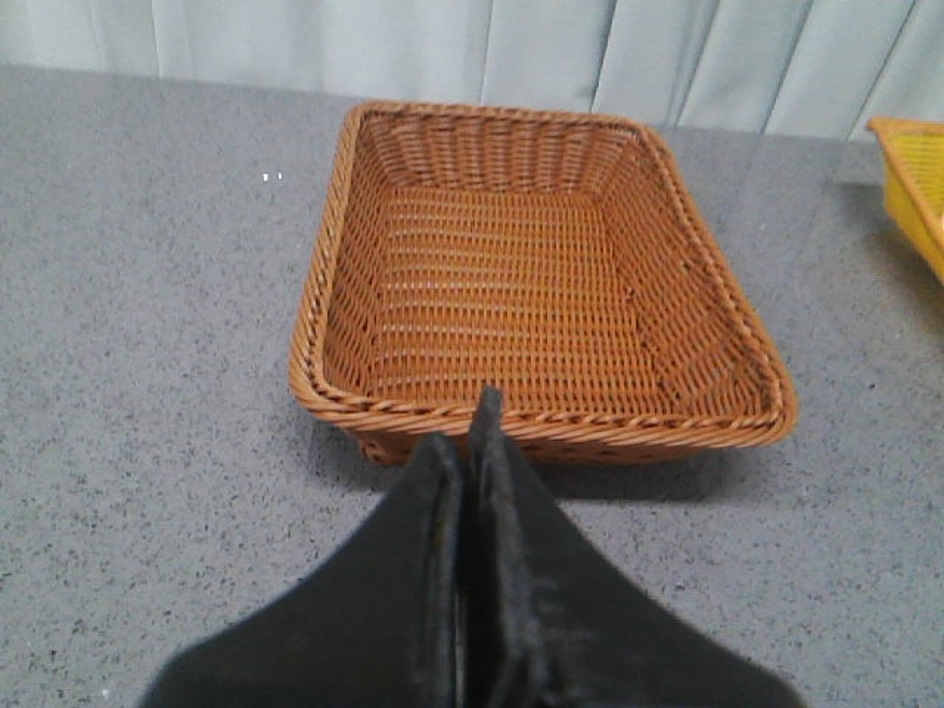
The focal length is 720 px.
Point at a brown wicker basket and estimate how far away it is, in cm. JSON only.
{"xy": [528, 254], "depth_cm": 51.8}
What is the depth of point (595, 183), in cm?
59.1
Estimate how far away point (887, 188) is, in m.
0.61
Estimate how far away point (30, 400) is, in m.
0.39
